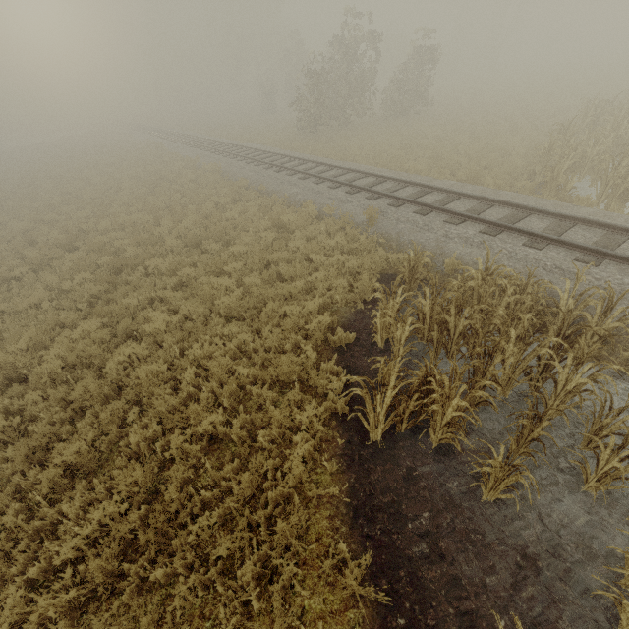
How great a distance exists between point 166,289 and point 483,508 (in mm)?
9811

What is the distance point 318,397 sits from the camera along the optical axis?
20.6 feet

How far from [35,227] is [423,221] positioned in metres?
19.3

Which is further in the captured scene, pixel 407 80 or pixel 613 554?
pixel 407 80

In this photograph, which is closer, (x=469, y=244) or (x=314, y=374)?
(x=314, y=374)

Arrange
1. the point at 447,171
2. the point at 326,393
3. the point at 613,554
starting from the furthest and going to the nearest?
the point at 447,171
the point at 326,393
the point at 613,554

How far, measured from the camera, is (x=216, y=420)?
560 centimetres

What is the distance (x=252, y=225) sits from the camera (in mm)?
12469

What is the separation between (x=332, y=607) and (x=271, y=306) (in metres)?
5.75

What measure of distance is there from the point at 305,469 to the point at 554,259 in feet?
25.3

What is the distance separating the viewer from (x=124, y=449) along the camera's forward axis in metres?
5.58

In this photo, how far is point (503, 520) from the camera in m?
4.38

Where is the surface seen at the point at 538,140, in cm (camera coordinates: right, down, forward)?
(1185, -925, 1667)

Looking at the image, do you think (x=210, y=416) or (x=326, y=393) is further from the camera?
(x=326, y=393)

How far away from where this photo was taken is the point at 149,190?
19234 mm

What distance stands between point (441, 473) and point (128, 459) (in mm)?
5467

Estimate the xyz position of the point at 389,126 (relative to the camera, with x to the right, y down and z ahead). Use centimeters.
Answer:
(577, -1446, 2416)

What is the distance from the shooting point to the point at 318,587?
4.03m

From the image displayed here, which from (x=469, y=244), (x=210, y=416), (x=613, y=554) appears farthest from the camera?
(x=469, y=244)

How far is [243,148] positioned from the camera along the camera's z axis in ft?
77.8

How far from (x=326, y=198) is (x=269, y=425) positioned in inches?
425
